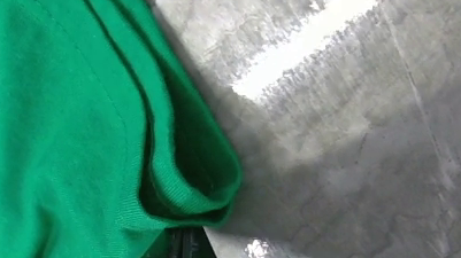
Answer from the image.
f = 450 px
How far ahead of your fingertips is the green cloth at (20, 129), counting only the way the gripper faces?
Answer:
44 mm.
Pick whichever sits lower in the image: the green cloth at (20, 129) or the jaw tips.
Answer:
The jaw tips.
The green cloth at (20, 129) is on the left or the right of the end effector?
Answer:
Left.
